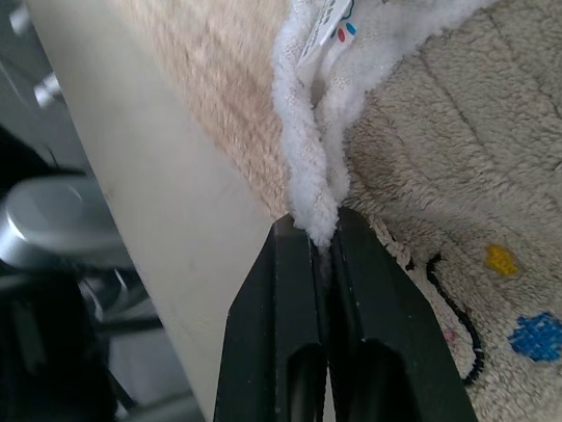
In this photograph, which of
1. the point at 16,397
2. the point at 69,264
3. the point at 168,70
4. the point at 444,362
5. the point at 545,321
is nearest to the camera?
the point at 444,362

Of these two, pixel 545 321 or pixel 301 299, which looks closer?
pixel 301 299

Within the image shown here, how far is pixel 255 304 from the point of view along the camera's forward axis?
0.221ft

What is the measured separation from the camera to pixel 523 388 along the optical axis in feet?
0.31

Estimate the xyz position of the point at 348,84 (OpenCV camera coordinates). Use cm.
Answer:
(1.7, -3.1, 10.1)

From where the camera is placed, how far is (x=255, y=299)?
6.8cm

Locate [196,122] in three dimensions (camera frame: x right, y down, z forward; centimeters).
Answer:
(-3.6, -3.8, 17.4)

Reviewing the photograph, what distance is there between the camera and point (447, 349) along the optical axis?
0.06 m

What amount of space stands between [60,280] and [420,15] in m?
0.36

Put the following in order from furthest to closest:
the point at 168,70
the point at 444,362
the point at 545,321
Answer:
the point at 168,70 → the point at 545,321 → the point at 444,362

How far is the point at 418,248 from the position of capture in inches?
4.05

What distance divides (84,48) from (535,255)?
0.777ft

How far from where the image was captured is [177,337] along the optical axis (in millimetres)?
157

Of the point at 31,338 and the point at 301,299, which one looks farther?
the point at 31,338

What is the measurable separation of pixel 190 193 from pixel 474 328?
114 millimetres

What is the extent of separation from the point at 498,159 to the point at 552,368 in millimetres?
48

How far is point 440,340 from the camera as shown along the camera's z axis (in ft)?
0.21

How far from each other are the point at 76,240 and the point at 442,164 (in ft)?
1.21

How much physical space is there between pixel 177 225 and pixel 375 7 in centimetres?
11.0

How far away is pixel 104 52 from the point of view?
0.22 meters

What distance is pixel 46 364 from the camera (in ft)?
0.95

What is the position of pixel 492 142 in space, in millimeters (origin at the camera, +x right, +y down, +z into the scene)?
(51, -16, 97)
